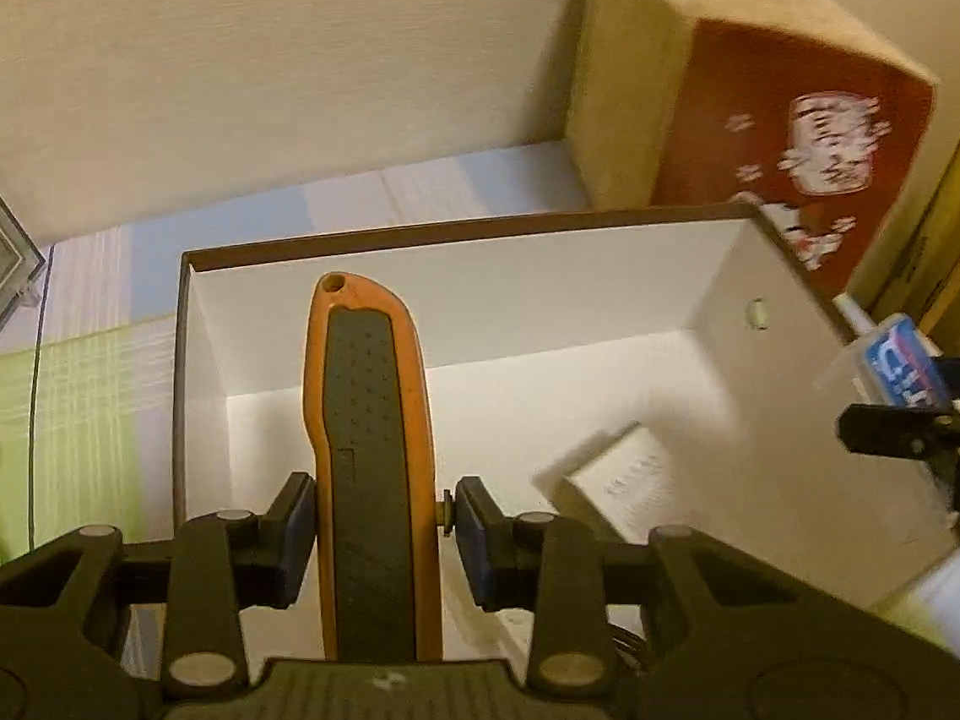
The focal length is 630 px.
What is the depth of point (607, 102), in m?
0.434
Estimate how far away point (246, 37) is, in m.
0.424
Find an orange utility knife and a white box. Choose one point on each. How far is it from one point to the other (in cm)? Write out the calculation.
Orange utility knife: pixel (365, 399), depth ≈ 15.8 cm
White box: pixel (562, 330), depth ≈ 39.5 cm
Offset across the image ≈ 12.0 cm
Depth offset = 39.5 - 15.8 = 23.7 cm
Straight-line distance = sqrt(offset across the image^2 + depth offset^2) = sqrt(12.0^2 + 23.7^2) = 26.6 cm
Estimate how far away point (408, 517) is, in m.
0.144
